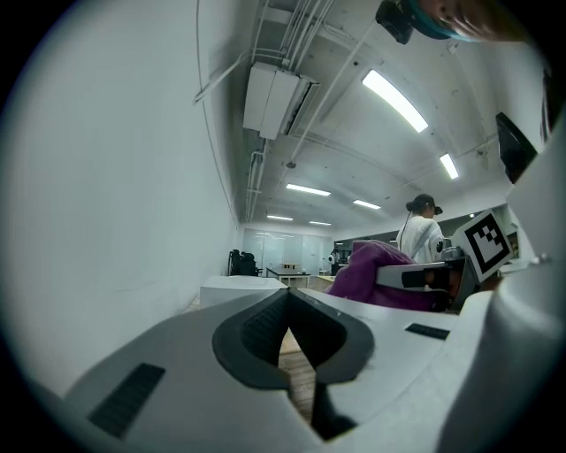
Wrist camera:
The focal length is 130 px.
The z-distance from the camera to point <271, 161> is 3465 millimetres.
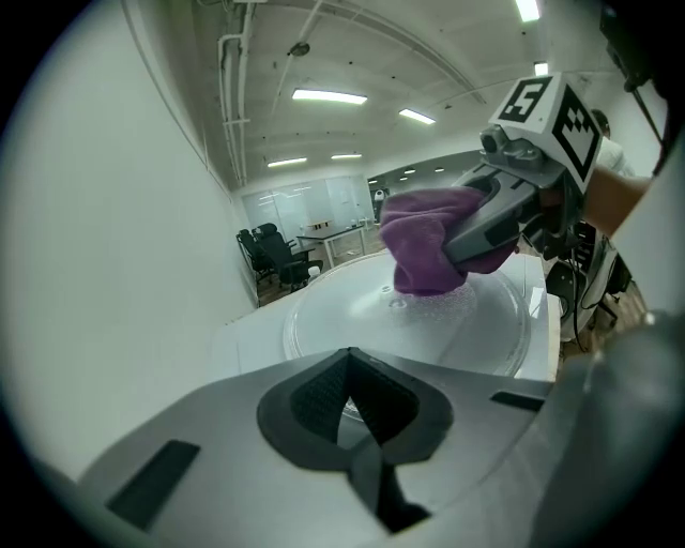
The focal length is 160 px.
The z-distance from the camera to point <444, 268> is 116 millimetres.
